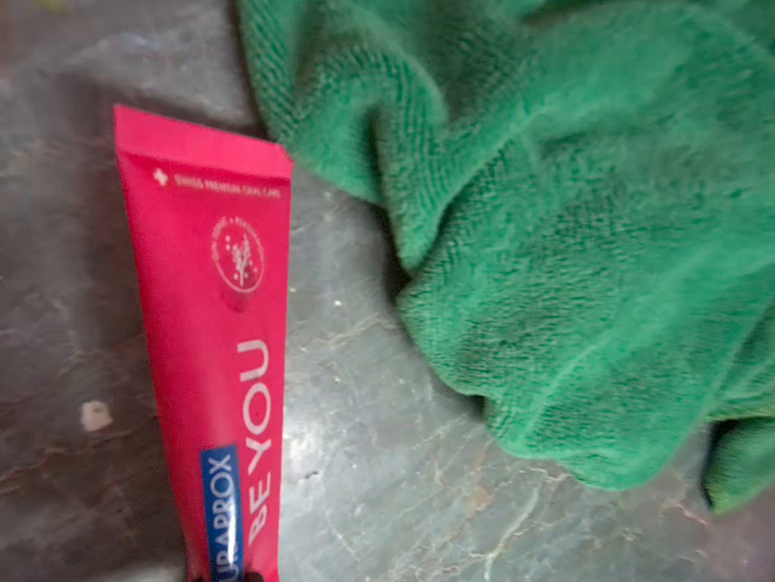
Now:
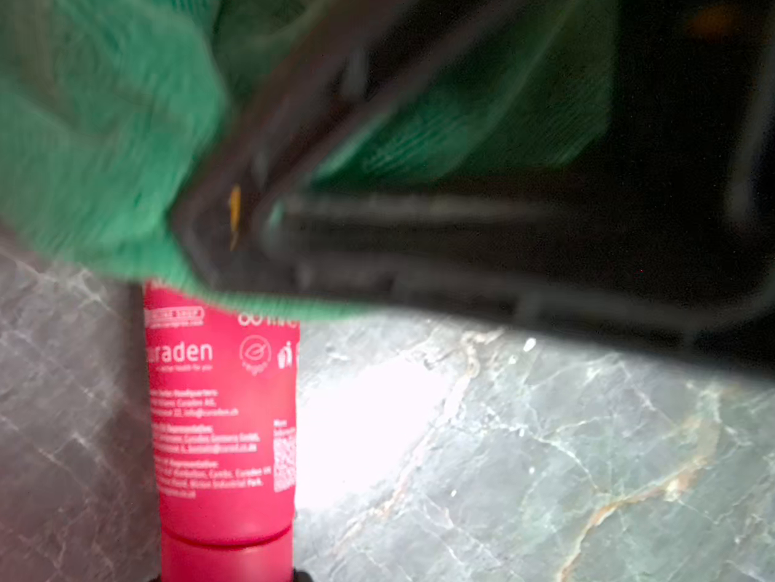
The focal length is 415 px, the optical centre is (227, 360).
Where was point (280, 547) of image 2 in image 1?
moved
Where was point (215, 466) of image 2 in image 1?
moved
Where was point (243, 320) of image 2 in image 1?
moved
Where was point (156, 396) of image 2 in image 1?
moved
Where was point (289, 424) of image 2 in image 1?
moved
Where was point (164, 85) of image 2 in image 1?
moved
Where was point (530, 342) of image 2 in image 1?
out of view
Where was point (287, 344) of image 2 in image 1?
moved
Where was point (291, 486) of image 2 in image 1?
moved
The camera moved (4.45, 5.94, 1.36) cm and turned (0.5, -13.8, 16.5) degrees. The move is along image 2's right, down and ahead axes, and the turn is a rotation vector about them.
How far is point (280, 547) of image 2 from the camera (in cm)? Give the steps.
In image 1: it moved, so can't triangulate
Estimated depth: about 8.0 cm
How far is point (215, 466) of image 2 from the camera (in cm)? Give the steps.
In image 1: it moved, so can't triangulate
Estimated depth: about 7.6 cm
